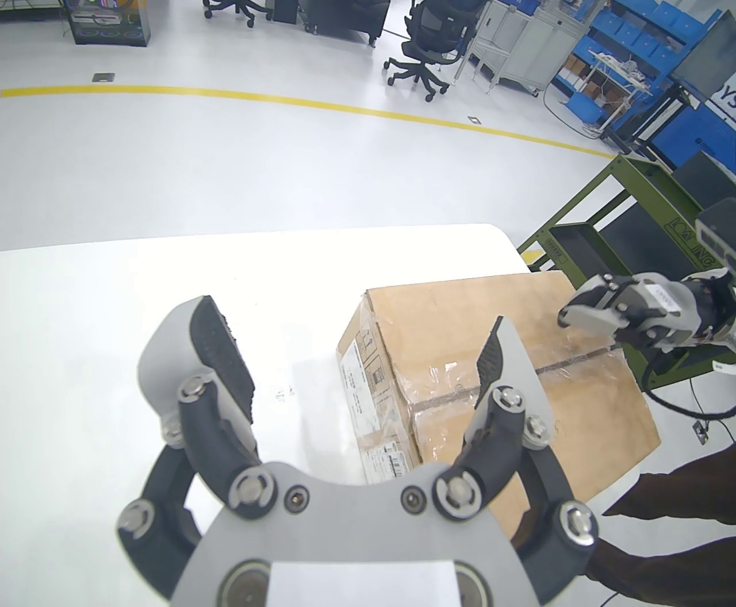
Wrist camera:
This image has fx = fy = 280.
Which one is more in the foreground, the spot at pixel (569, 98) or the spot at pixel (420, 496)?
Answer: the spot at pixel (420, 496)
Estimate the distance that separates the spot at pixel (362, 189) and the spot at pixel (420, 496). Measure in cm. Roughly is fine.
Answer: 174 cm
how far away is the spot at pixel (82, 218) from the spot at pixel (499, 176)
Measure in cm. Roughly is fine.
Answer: 269 cm
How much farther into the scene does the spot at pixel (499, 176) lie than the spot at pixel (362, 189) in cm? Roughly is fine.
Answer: 60 cm
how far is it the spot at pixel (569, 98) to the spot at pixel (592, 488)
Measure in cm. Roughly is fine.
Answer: 644 cm
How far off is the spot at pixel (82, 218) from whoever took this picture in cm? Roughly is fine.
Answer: 105 cm
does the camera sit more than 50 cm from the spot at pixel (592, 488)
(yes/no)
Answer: no
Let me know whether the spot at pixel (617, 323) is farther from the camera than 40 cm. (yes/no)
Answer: no
